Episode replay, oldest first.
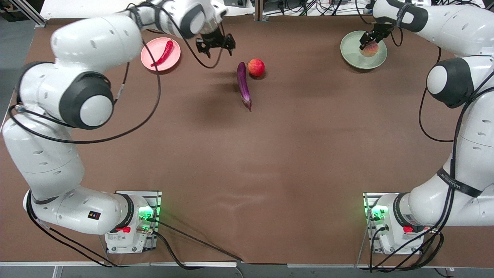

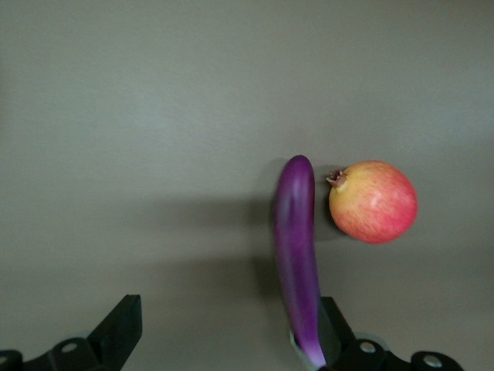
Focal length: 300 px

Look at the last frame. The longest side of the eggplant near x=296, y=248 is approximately 20.0 centimetres.
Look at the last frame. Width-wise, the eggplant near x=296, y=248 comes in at 3.9 centimetres.
